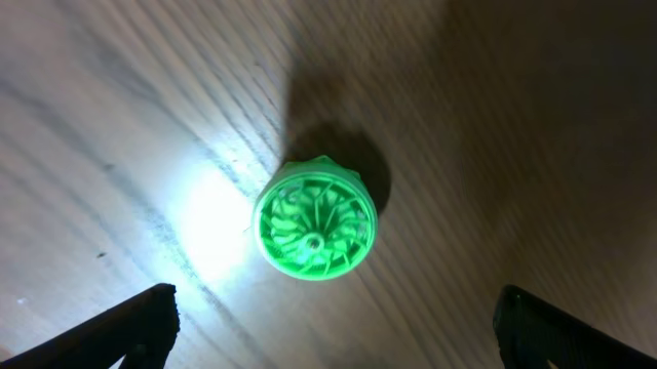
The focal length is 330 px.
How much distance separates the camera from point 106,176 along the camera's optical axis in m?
0.155

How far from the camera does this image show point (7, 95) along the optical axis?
14.3cm

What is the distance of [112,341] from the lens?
0.073 meters

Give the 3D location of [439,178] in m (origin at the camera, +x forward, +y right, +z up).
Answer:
(0.156, 0.051, 0.003)

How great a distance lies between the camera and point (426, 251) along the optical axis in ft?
0.552

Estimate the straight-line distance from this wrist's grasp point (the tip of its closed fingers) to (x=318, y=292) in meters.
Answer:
0.085

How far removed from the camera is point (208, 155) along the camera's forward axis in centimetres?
15.1

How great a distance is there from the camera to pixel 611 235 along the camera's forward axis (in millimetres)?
166

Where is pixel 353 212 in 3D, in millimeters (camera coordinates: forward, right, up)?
(136, 9, -11)

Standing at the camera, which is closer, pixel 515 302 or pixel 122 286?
pixel 515 302

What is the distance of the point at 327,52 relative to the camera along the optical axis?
13.7 centimetres

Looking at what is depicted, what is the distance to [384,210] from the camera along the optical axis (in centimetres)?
16.1

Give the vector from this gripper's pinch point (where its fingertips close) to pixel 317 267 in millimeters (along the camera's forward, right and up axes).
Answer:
(50, -5, -2)

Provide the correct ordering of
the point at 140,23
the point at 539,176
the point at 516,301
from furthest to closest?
the point at 539,176
the point at 140,23
the point at 516,301

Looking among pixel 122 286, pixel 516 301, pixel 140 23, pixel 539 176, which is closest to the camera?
pixel 516 301

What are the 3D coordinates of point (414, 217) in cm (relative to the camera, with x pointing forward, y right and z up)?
(16.2, 4.0, -1.6)

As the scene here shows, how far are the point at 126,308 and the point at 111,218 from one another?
0.103m

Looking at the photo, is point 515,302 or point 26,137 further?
point 26,137

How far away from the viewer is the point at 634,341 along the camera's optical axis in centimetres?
18.8

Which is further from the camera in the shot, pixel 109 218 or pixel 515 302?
pixel 109 218

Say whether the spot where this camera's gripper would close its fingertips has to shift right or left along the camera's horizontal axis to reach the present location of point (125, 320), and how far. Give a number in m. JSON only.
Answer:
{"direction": "left", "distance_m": 0.047}

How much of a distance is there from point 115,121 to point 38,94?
33 mm

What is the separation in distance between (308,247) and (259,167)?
0.146ft

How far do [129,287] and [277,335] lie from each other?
83mm

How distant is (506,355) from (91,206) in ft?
0.593

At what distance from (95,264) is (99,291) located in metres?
0.017

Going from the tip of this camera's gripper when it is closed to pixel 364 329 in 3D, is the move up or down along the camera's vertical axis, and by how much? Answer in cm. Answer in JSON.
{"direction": "down", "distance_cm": 4.7}
